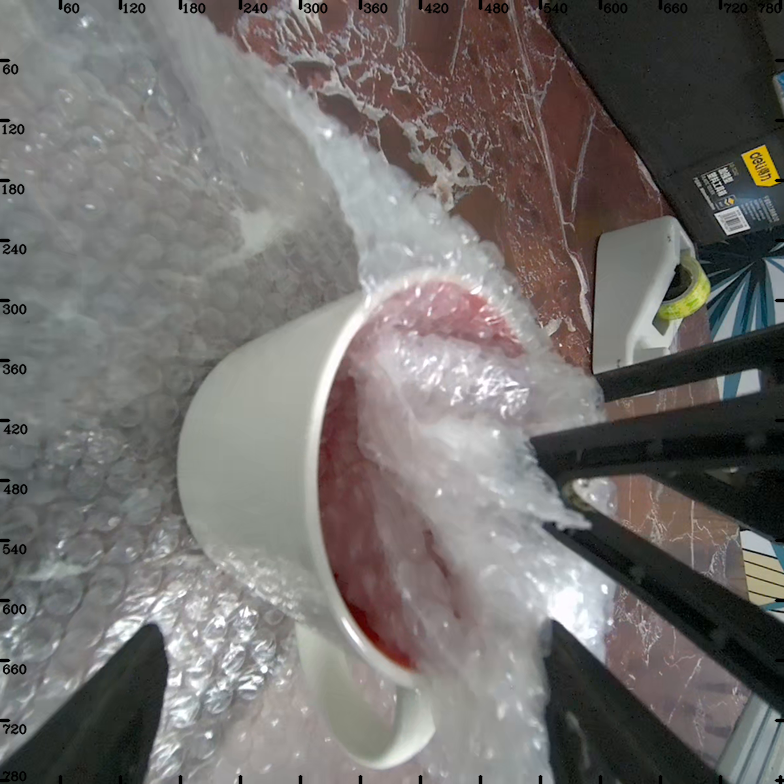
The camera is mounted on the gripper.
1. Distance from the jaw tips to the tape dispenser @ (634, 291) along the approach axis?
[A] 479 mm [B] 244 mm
B
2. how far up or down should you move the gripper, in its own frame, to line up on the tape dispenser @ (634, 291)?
Up by 6 mm
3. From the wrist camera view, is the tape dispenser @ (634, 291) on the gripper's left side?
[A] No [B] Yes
A
